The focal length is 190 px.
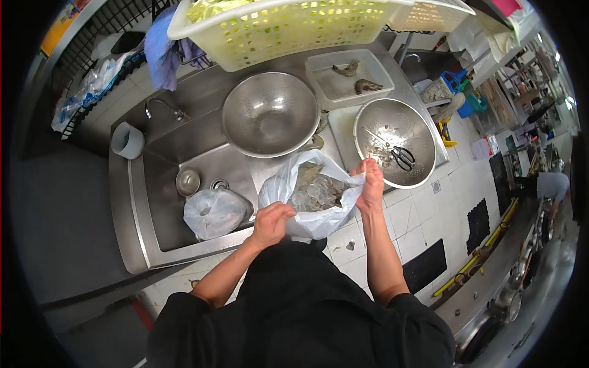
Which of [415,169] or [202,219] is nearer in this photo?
[415,169]

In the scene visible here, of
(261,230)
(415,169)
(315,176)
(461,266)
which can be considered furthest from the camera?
(461,266)

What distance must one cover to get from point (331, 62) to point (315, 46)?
0.605 meters

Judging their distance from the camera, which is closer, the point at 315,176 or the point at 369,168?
the point at 369,168

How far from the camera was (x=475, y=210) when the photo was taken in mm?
1415

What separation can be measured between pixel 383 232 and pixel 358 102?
1.672 feet

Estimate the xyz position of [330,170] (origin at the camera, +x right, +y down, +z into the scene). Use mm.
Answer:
(89, -18, 503)

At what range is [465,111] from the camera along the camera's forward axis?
1559 mm

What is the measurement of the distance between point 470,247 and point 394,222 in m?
1.170

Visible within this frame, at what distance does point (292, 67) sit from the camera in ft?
2.419

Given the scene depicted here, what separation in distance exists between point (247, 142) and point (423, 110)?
837mm

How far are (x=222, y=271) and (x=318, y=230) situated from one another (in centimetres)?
25.6

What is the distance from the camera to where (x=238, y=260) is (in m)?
0.400

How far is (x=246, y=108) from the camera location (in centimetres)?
66.7

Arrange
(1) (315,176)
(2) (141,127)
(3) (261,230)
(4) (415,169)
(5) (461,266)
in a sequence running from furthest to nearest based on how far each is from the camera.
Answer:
(5) (461,266)
(2) (141,127)
(4) (415,169)
(1) (315,176)
(3) (261,230)

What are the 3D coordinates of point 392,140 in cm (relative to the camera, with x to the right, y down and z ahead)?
(39.1, -15.2, 69.9)

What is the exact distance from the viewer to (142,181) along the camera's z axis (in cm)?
65.7

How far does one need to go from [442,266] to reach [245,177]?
6.610 feet

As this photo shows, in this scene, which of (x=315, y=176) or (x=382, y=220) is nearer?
(x=382, y=220)

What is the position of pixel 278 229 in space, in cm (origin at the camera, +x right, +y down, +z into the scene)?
(-4.3, 11.7, 41.8)

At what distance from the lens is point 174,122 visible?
69.6 centimetres

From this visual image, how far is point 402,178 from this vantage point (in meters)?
0.605

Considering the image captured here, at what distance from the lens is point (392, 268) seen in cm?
37.3
